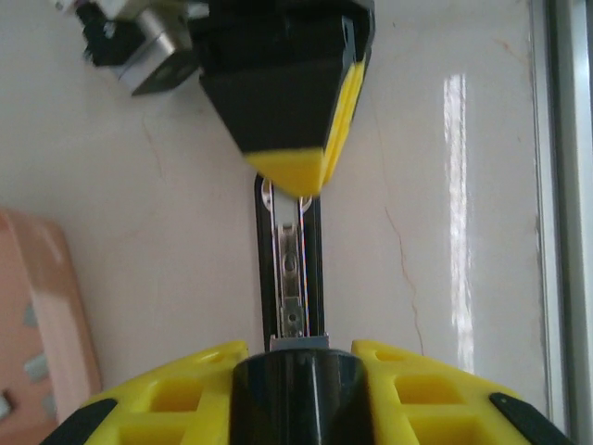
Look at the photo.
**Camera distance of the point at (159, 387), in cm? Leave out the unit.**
6.9

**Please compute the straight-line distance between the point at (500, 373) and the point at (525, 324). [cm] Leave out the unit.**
3.1

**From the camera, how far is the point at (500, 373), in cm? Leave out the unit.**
20.2

